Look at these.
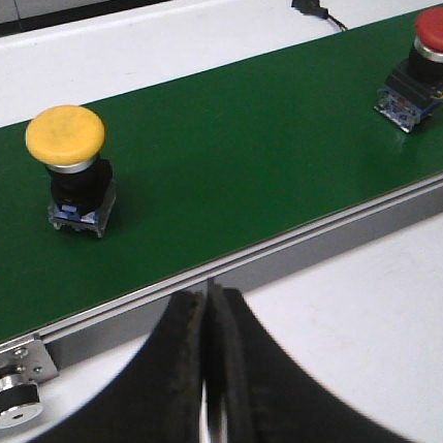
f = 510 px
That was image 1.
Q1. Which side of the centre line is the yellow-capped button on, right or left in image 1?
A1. left

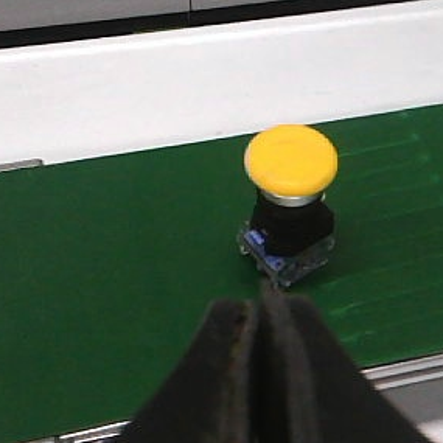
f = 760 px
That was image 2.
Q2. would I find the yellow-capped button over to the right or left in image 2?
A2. right

